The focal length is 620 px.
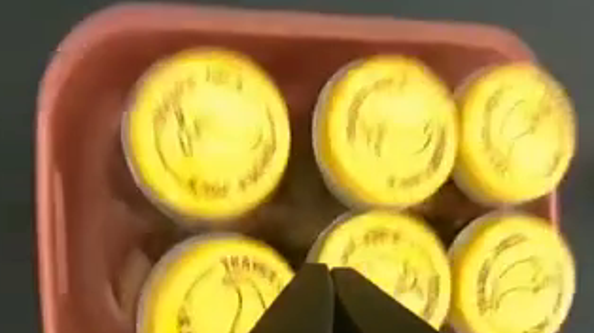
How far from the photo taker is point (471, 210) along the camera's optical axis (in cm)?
23.3

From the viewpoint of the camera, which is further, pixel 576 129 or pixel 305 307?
pixel 576 129

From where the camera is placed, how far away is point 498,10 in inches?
14.13

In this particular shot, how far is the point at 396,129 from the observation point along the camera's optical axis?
0.660 ft

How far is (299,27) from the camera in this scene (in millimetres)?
225

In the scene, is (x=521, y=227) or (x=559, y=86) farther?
(x=559, y=86)

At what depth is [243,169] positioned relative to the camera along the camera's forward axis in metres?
0.181

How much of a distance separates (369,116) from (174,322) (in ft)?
0.288

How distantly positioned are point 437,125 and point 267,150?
0.199 feet

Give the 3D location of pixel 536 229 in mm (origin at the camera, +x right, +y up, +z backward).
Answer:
(85, -23, -220)

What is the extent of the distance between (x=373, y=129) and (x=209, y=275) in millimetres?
70

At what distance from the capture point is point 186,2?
291 mm

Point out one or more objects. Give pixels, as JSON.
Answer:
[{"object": "coral tray", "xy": [76, 199]}]

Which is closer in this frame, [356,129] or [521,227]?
[356,129]

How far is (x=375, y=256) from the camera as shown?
0.204m

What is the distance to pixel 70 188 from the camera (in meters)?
0.239

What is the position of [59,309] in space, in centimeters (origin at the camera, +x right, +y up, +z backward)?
(-7.7, -4.6, -19.5)

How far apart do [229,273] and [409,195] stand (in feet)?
0.210
